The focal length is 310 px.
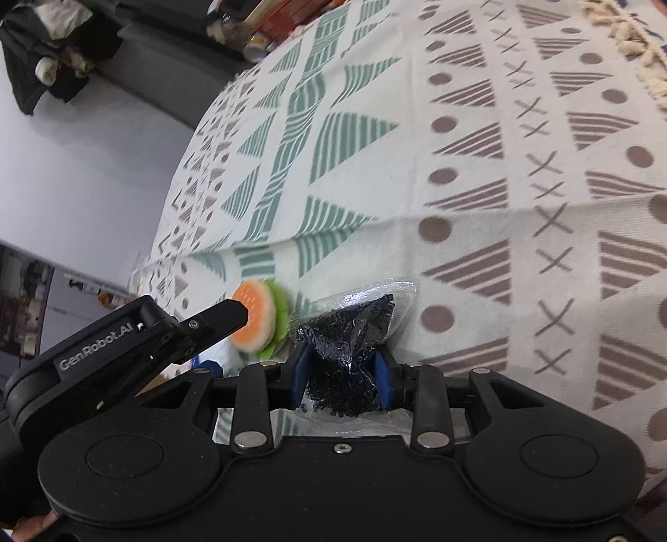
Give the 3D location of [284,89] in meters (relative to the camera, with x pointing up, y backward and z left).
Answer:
(0.244, -0.352, 0.076)

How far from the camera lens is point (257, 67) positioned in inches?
17.60

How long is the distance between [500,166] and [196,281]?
0.329 m

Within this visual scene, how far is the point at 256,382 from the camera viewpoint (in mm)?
82

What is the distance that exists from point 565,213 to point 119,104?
1758 millimetres

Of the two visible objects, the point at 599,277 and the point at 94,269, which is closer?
the point at 599,277

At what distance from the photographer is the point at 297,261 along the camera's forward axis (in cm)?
22.3

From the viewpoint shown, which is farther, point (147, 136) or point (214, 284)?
point (147, 136)

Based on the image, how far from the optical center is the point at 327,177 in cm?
22.4

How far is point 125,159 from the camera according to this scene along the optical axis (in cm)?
114.9

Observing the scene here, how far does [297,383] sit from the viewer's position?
0.336 ft

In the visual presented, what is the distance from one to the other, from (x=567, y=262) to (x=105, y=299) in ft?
8.095

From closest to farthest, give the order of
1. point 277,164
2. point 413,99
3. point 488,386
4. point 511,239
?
point 488,386 → point 511,239 → point 413,99 → point 277,164

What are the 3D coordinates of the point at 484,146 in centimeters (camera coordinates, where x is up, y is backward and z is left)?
(7.6, -15.9, -8.4)

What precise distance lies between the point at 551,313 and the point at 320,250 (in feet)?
0.476

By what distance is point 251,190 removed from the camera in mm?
326

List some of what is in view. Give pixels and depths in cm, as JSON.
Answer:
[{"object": "burger", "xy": [260, 318], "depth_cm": 19.5}]

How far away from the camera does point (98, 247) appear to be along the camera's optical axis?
107.5cm
